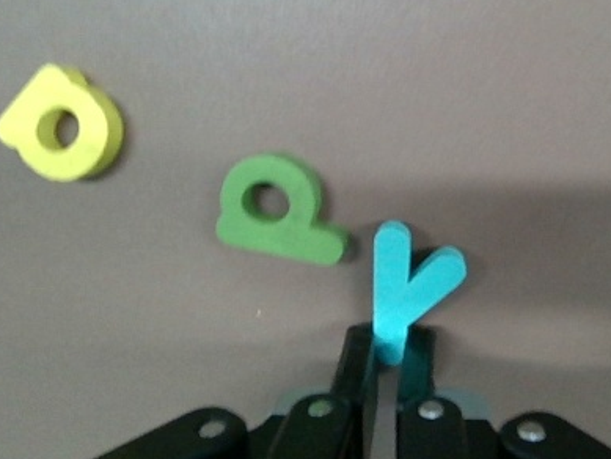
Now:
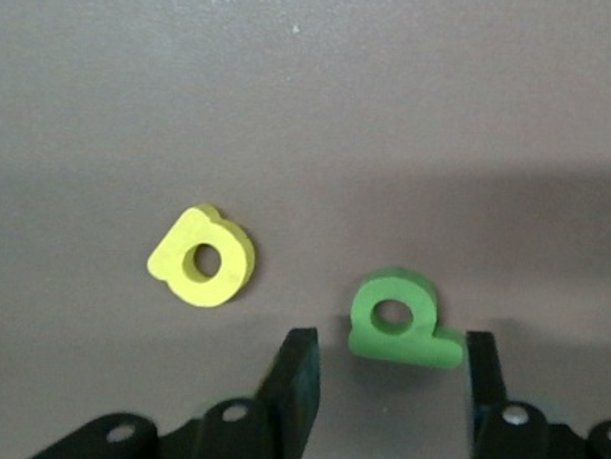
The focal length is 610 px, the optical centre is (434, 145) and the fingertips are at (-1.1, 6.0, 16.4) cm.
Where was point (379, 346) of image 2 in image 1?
[250, 234]
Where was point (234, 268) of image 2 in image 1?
[94, 140]
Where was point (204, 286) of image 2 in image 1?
[59, 157]
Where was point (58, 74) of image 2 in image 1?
out of view
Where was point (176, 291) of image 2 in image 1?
[26, 160]
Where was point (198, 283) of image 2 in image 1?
[52, 153]
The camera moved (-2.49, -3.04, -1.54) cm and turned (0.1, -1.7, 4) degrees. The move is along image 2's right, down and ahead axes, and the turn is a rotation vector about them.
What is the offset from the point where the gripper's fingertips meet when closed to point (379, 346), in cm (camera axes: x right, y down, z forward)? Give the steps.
Match in image 1: (250, 234)
Lens distortion: small
Corrected for the turn = (250, 234) rotated by (-0.1, 1.7, -4) degrees = (276, 246)
Parallax in x = 276 - 379 = -103 px
Pixels from centre = 276 - 434 = -158 px
Depth = (focal length * move right - pixels from centre * move ahead) / parallax = (610 * (-2.49) - (-158) * (-1.54)) / (-103) = (-1518.9 - 243.32) / (-103) = -1762.22 / (-103) = 17.1 cm
Right of the camera = (x - centre x) * depth / focal length = (379 - 434) * 17.1 / 610 = -1.5 cm
Down from the camera = (y - centre y) * depth / focal length = (346 - 145) * 17.1 / 610 = 5.6 cm
Offset = (right, down, depth) - fingertips = (-1.5, 5.6, 17.1) - (-1.1, 6.0, 16.4) = (-0.4, -0.4, 0.7) cm
Would closing now pinch that exact spot? maybe
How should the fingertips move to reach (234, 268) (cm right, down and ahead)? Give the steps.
Match in image 1: (94, 140)
Lens distortion: small
Corrected for the turn = (94, 140) rotated by (-0.1, 1.7, -4) degrees = (118, 164)
Parallax in x = 118 - 234 = -116 px
Pixels from centre = 118 - 434 = -316 px
Depth = (focal length * move right - pixels from centre * move ahead) / parallax = (610 * (-2.49) - (-316) * (-1.54)) / (-116) = (-1518.9 - 486.64) / (-116) = -2005.54 / (-116) = 17.3 cm
Right of the camera = (x - centre x) * depth / focal length = (234 - 434) * 17.3 / 610 = -5.7 cm
Down from the camera = (y - centre y) * depth / focal length = (268 - 145) * 17.3 / 610 = 3.5 cm
Offset = (right, down, depth) - fingertips = (-5.7, 3.5, 17.3) - (-1.1, 6.0, 16.4) = (-4.6, -2.5, 0.9) cm
Would closing now pinch that exact spot? no
